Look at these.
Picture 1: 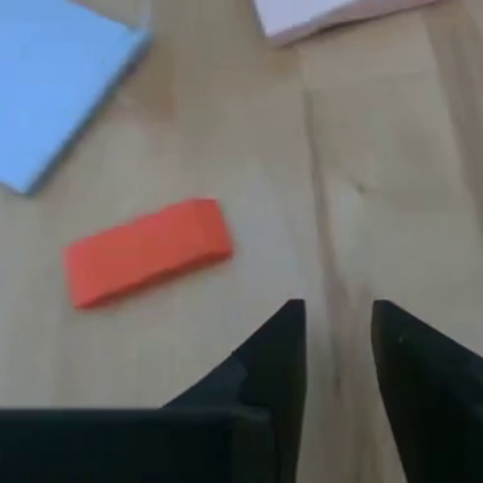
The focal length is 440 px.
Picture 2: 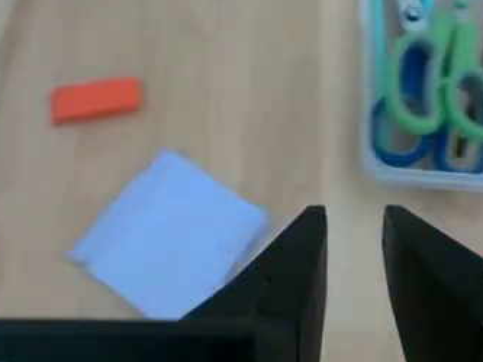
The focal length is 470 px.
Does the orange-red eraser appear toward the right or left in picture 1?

left

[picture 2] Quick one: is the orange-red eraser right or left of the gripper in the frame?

left

